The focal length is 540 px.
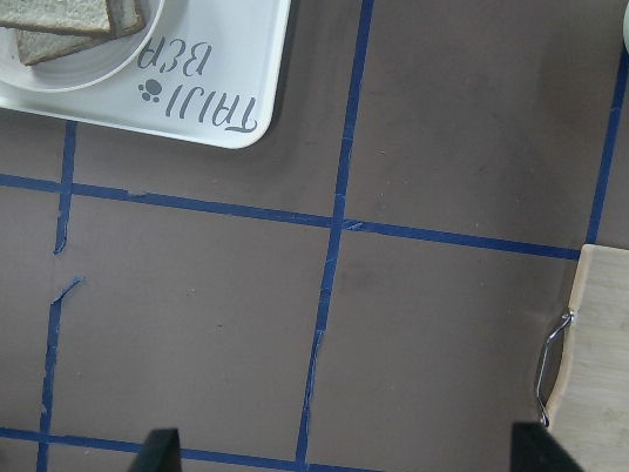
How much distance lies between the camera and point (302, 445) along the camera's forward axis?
1.713ft

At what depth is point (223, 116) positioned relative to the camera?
0.480 meters

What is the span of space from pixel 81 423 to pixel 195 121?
0.992ft

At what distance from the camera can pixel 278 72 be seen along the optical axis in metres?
0.472

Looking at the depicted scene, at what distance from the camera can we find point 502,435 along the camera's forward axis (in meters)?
0.529

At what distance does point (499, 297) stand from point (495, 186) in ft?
0.343

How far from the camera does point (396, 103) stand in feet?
1.591

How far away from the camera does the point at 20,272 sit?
1.590ft

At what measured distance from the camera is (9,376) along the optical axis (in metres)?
0.498

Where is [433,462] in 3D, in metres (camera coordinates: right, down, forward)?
(0.116, 0.220, 0.530)

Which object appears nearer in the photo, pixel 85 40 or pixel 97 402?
pixel 85 40

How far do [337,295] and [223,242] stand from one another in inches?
4.56

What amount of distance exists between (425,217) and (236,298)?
0.189 meters

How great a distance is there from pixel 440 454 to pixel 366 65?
375mm

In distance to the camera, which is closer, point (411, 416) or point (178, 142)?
point (178, 142)

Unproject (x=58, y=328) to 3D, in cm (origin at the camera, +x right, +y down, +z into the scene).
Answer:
(-23.5, 8.5, 49.3)

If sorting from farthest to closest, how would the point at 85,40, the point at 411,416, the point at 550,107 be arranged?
1. the point at 411,416
2. the point at 550,107
3. the point at 85,40

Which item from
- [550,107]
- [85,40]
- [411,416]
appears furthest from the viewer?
[411,416]

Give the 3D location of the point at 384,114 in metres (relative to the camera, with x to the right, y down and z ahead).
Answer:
(0.062, -0.108, 0.486)

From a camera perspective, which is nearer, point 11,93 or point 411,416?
point 11,93

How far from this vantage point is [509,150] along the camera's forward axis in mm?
494

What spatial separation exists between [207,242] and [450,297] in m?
0.231

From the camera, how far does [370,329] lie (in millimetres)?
510
